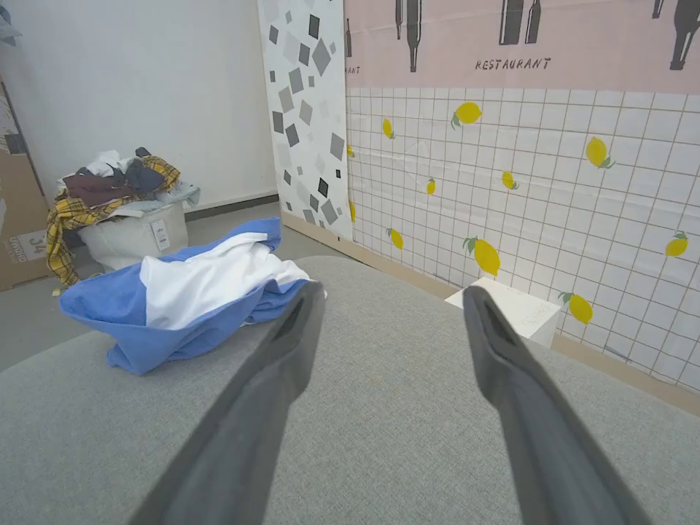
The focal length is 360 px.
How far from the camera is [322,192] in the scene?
4.849 feet

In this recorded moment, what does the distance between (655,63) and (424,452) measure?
0.750 metres

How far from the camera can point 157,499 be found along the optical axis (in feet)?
0.170

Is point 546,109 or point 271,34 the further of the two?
point 271,34

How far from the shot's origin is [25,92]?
55.58 inches

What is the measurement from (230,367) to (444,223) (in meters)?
0.815

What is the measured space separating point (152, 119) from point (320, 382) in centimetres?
180.2

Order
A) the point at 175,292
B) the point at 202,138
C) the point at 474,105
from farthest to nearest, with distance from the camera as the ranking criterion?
the point at 202,138
the point at 474,105
the point at 175,292

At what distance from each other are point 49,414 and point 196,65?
1815 millimetres

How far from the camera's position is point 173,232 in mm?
1462

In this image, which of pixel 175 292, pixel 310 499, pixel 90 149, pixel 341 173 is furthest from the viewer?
pixel 90 149

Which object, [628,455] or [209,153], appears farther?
[209,153]

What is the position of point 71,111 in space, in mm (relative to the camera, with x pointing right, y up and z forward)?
(-1141, 622, 1519)

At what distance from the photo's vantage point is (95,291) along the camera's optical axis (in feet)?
1.238

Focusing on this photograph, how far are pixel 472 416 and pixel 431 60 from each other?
2.961 ft

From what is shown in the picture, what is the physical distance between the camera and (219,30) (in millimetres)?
1725

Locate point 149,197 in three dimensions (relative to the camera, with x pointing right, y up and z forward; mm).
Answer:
(-737, 237, 1370)

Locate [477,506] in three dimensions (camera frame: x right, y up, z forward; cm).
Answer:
(8.3, -15.9, 22.5)

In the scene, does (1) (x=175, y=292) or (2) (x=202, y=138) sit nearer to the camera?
(1) (x=175, y=292)

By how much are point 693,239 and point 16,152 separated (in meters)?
1.925

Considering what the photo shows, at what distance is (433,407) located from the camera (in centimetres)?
30.3

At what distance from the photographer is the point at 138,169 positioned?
4.244ft

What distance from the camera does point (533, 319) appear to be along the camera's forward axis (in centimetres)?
79.1
